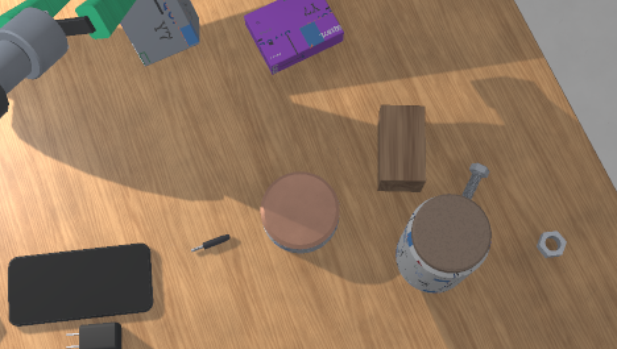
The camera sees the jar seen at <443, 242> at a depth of 31 inches.
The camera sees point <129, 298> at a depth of 36 inches.
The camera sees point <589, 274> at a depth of 36 inches.
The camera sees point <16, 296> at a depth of 36 inches.
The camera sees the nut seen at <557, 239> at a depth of 36 inches.
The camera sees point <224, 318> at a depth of 36 inches.
